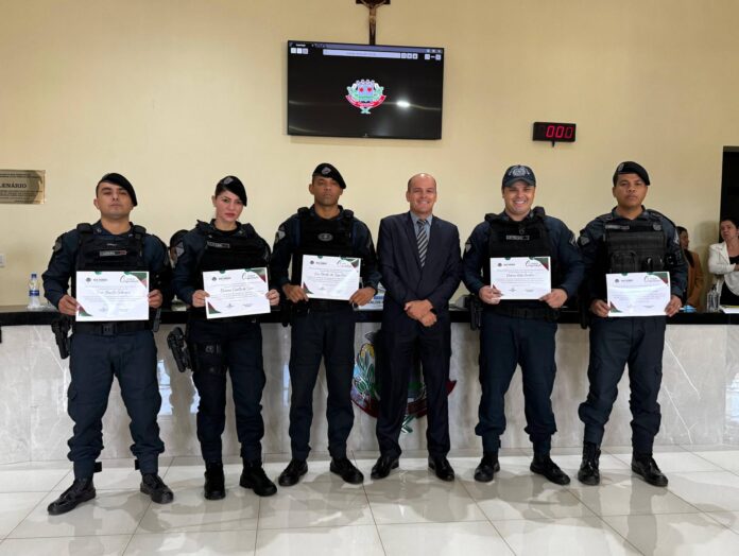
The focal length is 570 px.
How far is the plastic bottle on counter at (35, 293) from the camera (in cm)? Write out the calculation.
Opposite edges: (35, 272), (34, 309)
Real span ~ 23.7 cm
Apparent span = sqrt((35 - 34)**2 + (309 - 272)**2) = 37 px
Depth = focal length * real span / apparent span = 570 * 23.7 / 37 = 365.1 cm
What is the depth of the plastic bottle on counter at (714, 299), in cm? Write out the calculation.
Opposite edges: (713, 283), (712, 312)
Real span ~ 23.3 cm
Apparent span = sqrt((713 - 712)**2 + (312 - 283)**2) = 29 px
Depth = focal length * real span / apparent span = 570 * 23.3 / 29 = 458.0 cm
